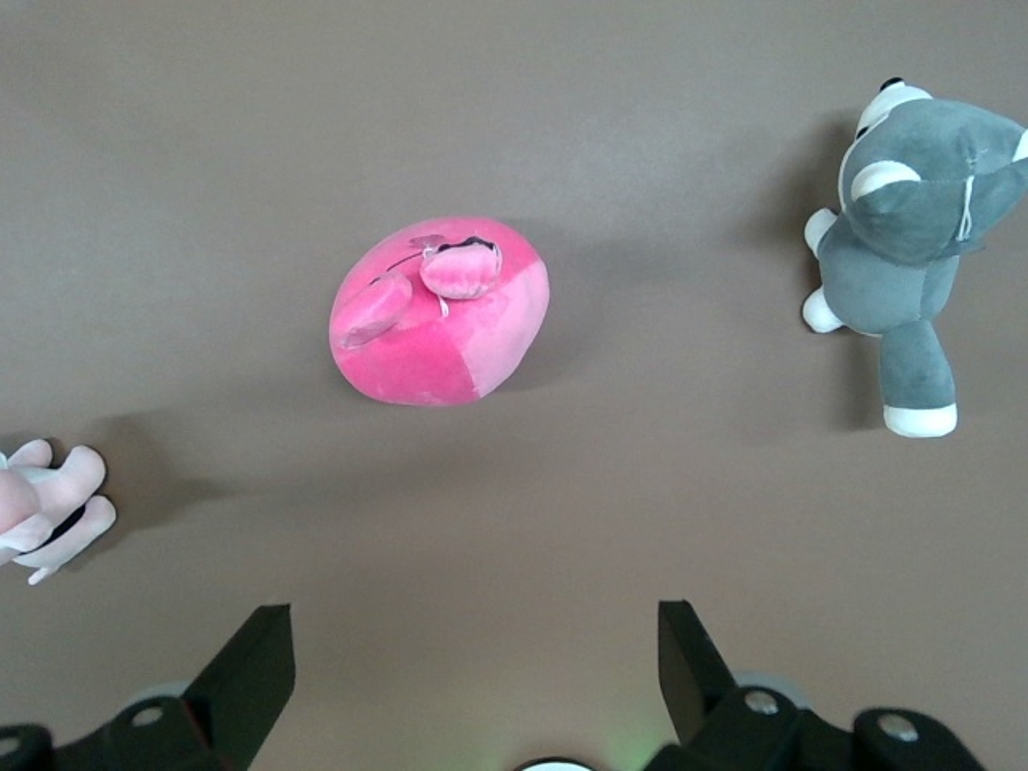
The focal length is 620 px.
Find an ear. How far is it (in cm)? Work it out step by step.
Position in the image: (379, 304)
Endpoints: (331, 339), (410, 284)
Apparent size = sqrt((410 - 331)**2 + (339 - 284)**2) = 96 px
Real size ~ 6.4 cm
Distance from the camera = focal length * real size / apparent size = 620 * 6.4 / 96 = 41.3 cm
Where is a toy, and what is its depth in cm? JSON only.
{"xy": [44, 534], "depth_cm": 51.7}
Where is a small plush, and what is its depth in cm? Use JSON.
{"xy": [934, 172], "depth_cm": 40.6}
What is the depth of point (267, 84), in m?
0.547
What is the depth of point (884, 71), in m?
0.533
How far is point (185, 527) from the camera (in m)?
0.636
